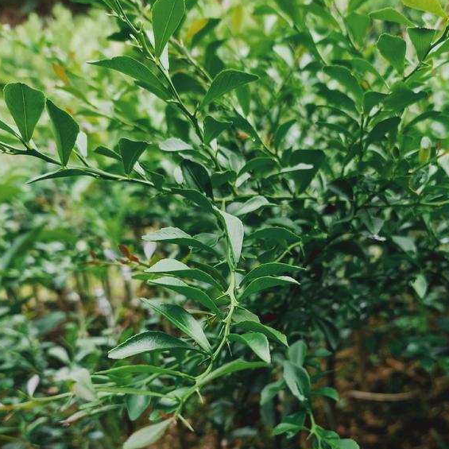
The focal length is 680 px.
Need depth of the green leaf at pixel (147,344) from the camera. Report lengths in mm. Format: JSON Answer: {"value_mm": 392}
